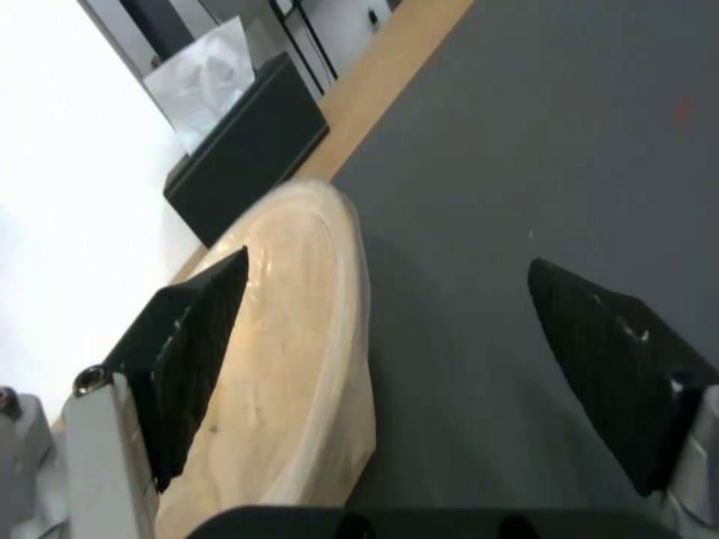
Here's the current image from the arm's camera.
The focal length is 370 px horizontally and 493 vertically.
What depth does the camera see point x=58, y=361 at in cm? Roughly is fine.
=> 55
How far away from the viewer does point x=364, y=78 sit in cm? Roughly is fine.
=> 52
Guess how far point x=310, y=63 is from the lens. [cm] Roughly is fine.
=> 265
